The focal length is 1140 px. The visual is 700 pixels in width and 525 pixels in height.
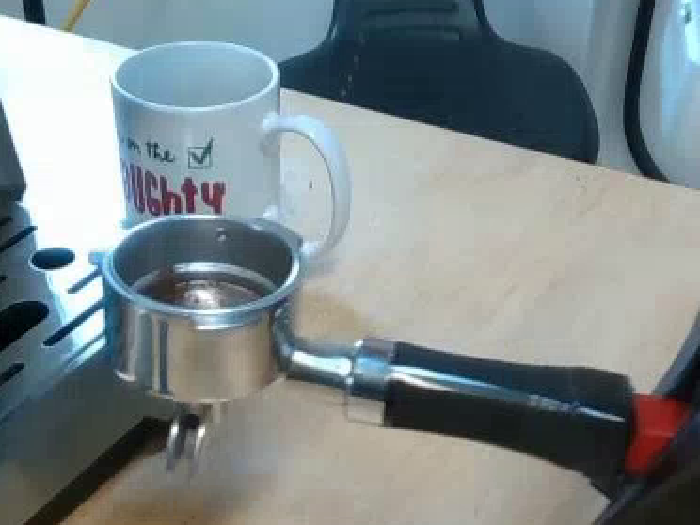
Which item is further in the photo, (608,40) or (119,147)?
(608,40)

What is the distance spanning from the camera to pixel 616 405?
0.328m

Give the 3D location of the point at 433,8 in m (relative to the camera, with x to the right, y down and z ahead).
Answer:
(0.087, -0.266, 1.242)

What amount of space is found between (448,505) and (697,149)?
0.203 meters

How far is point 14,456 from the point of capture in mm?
386

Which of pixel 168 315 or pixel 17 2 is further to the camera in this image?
pixel 17 2

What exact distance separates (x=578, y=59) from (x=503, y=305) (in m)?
0.863

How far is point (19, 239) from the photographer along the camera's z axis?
49.7 cm

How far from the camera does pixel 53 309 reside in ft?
1.474

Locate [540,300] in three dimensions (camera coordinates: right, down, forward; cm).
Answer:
(9.4, 1.9, 56.6)

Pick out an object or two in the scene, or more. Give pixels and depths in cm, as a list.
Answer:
- dark chair (435, 19): 124.0 cm

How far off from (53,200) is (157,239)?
17.1 centimetres

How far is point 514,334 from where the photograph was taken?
0.542 meters

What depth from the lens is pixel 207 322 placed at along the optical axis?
328 mm

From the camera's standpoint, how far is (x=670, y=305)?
565 mm

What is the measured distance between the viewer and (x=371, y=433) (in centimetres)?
47.8

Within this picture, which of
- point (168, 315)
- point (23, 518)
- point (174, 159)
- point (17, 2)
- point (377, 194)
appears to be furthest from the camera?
point (17, 2)

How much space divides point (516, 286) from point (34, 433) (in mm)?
269
